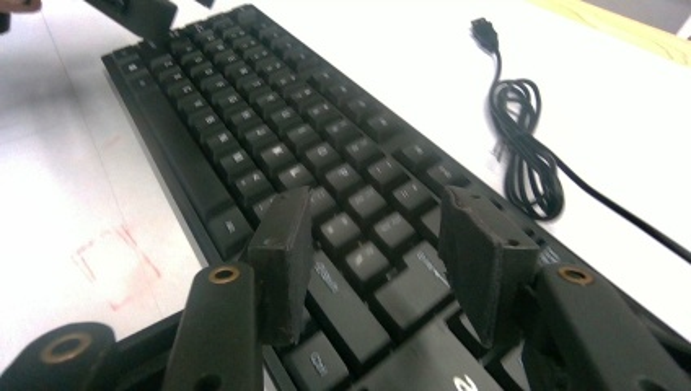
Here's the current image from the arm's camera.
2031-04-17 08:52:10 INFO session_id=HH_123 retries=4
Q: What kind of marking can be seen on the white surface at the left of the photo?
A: There are faint red marks that form a rough, smudged outline.
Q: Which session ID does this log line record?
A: The session ID recorded is HH_123.
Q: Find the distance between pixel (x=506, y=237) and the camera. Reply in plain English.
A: Its depth is about 7 centimetres.
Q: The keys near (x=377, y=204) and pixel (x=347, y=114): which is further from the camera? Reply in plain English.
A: Pixel (x=347, y=114) is the more distant one.
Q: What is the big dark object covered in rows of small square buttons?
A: It is a black computer keyboard.
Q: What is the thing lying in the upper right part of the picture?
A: It is a black cable, bundled up in loops.
